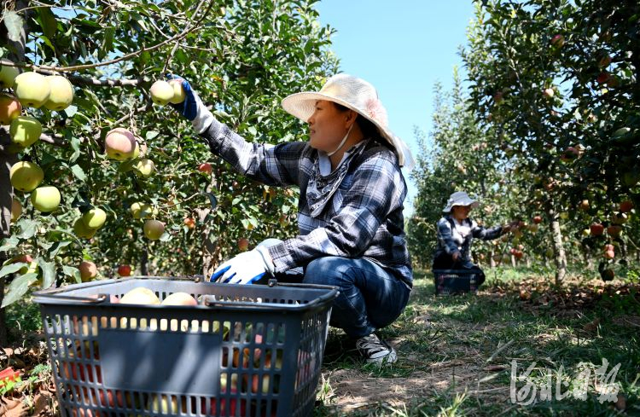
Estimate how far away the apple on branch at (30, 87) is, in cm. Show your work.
Edge pixels: (14, 89), (50, 89)
Real size ≈ 10.9 cm
Size in pixels = 50 - 14 = 36 px
Focal length ≈ 520 px
Depth = focal length · real size / size in pixels = 520 · 10.9 / 36 = 157.4 cm
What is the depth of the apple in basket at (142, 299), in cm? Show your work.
Edge pixels: (140, 287), (140, 329)
Real size ≈ 12.3 cm
Size in pixels = 329 - 287 = 42 px
Depth = focal length · real size / size in pixels = 520 · 12.3 / 42 = 152.3 cm
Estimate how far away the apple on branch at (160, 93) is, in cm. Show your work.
Edge pixels: (149, 92), (174, 92)
Real size ≈ 9.5 cm
Size in pixels = 174 - 149 = 25 px
Depth = focal length · real size / size in pixels = 520 · 9.5 / 25 = 197.6 cm
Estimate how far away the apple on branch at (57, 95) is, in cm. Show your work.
Edge pixels: (58, 75), (58, 110)
Real size ≈ 11.1 cm
Size in pixels = 110 - 75 = 35 px
Depth = focal length · real size / size in pixels = 520 · 11.1 / 35 = 164.9 cm
